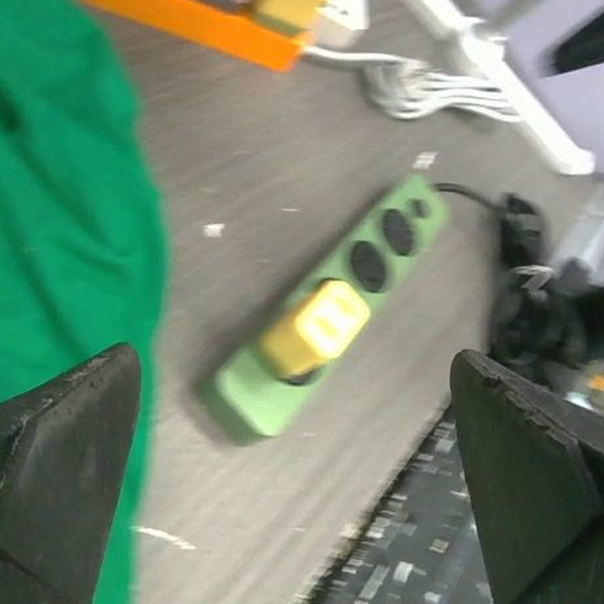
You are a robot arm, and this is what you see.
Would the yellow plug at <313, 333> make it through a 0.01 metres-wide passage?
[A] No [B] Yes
A
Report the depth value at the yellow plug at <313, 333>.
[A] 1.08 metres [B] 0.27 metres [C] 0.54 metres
B
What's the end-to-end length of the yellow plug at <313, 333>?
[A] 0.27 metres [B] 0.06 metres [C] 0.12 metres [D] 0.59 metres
B
